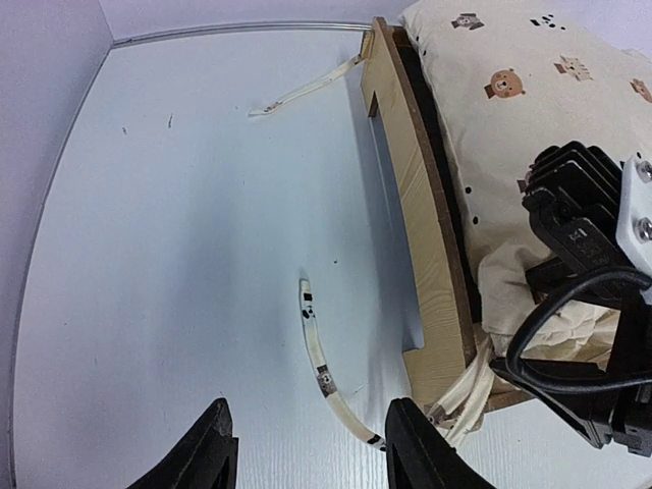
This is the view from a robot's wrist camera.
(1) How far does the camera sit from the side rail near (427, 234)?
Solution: approximately 23.8 cm
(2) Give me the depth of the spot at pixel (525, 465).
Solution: approximately 24.2 cm
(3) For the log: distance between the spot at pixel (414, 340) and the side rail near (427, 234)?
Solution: approximately 10.9 cm
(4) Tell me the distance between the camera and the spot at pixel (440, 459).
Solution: approximately 6.1 cm
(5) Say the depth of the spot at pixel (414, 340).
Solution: approximately 29.3 cm
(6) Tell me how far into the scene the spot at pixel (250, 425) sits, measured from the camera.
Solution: approximately 25.8 cm
